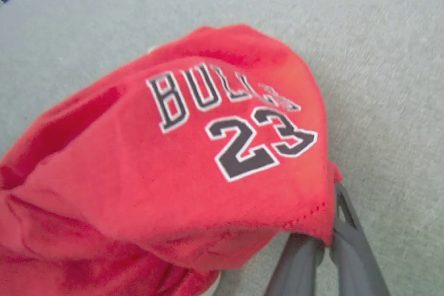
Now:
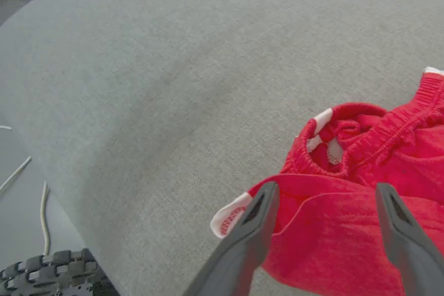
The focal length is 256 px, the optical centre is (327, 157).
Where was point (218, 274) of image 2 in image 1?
on the gripper
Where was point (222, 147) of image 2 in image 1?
hidden
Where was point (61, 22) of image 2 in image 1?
out of view
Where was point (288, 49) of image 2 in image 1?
hidden
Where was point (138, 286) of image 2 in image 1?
out of view
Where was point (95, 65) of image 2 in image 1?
out of view
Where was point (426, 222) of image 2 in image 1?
out of view
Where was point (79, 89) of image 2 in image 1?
out of view
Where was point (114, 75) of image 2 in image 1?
out of view
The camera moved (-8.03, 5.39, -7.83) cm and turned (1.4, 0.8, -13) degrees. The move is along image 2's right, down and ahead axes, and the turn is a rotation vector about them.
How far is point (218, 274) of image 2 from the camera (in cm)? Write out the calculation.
Match in image 1: it moves with the camera, so can't triangulate
Depth ≈ 6.8 cm
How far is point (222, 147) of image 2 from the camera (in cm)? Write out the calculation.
Match in image 1: hidden, so can't triangulate
Depth ≈ 21.4 cm
